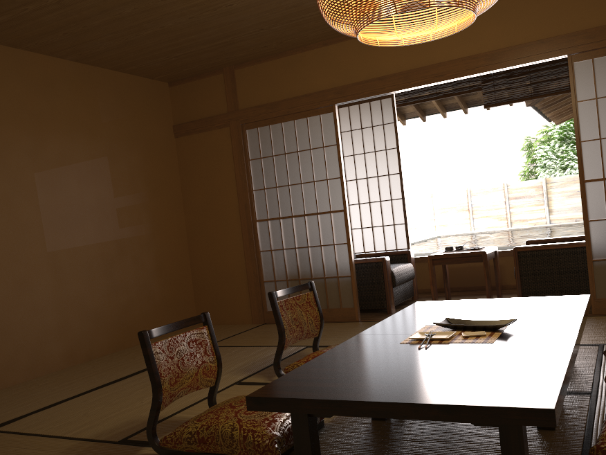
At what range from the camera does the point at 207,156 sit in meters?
6.12

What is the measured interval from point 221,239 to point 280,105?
56.9 inches

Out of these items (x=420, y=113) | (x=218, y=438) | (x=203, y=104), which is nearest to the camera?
(x=218, y=438)

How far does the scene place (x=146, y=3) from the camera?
4.14 metres

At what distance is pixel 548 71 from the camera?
625 centimetres

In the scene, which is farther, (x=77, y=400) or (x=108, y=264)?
(x=108, y=264)

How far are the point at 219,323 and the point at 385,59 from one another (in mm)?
2987

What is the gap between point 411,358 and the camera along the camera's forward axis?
2.38 m

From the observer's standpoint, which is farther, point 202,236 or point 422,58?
point 202,236

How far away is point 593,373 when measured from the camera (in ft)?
10.2

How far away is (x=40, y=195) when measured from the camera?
15.6 ft

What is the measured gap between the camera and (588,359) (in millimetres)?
3401

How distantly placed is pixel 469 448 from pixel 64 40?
4.06 m

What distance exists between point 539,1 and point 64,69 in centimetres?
379

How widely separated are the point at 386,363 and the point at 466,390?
19.7 inches

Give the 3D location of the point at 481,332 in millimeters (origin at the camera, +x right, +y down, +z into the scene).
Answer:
(780, 458, 2682)

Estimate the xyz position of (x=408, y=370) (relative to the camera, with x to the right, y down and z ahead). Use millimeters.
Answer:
(380, 516, 2199)

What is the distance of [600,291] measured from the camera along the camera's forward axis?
698cm

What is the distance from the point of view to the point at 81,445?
2.86 m

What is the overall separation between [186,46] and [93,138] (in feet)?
3.71

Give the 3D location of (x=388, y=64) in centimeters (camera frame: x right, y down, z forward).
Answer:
(72, -137, 521)

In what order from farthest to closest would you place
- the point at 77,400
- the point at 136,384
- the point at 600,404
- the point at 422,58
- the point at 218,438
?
the point at 422,58, the point at 136,384, the point at 77,400, the point at 600,404, the point at 218,438

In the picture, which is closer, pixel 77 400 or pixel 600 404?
pixel 600 404
